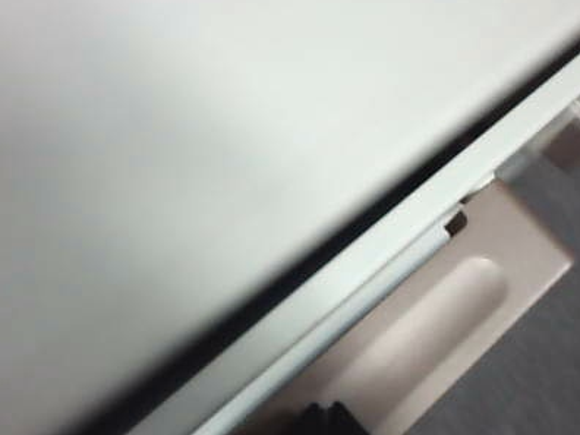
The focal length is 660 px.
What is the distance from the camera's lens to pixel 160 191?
12.7 centimetres

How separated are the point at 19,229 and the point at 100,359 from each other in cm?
2.7

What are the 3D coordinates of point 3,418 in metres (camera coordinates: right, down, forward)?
(-0.048, 0.034, 0.114)

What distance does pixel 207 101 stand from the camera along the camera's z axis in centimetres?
13.1

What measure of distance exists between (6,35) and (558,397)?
28.9 centimetres

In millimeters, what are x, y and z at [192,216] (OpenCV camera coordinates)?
(-18, 0, 126)

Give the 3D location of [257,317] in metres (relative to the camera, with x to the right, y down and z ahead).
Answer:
(-0.006, 0.019, 0.124)

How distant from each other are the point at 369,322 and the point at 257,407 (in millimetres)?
29

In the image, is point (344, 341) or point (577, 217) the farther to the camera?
point (577, 217)

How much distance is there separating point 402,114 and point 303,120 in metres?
0.020

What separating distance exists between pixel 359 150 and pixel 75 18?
6.0 centimetres

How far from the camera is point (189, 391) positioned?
11.5 centimetres

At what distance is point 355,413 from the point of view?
132mm

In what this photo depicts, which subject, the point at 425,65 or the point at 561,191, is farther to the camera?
the point at 561,191

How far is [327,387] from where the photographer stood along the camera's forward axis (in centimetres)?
13.2

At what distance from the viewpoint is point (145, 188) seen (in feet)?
0.415

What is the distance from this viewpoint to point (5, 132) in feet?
0.414

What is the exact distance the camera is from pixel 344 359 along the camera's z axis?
134mm

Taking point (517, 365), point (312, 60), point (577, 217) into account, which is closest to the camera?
point (312, 60)

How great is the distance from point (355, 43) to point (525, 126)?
3.8 cm

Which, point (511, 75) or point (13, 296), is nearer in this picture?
point (13, 296)

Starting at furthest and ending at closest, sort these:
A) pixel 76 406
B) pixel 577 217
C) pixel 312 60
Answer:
pixel 577 217 > pixel 312 60 > pixel 76 406

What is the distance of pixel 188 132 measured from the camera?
13.0cm
